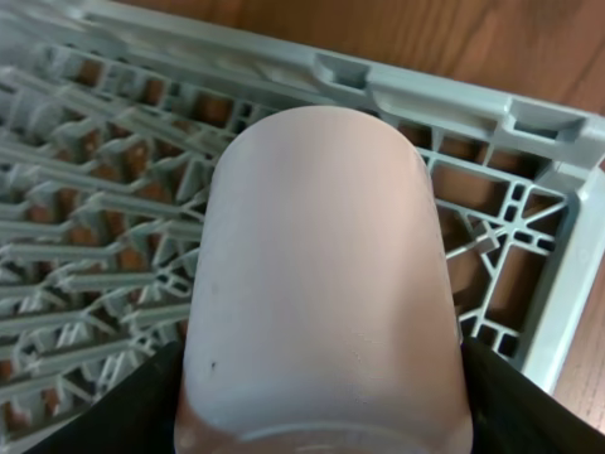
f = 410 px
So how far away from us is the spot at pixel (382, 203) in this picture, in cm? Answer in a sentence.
Measured from the camera, the spot at pixel (382, 203) is 9cm away.
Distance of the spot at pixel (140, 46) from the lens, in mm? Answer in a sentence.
The distance between the lens and the spot at pixel (140, 46) is 279mm.
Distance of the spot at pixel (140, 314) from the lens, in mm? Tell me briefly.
The depth of the spot at pixel (140, 314) is 318mm.
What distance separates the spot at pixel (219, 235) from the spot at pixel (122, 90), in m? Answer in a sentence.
The spot at pixel (122, 90) lies at a distance from the spot at pixel (219, 235) of about 0.30m.
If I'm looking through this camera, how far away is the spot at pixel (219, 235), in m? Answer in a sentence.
Looking through the camera, the spot at pixel (219, 235) is about 0.10m away.
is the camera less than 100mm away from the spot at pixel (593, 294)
no
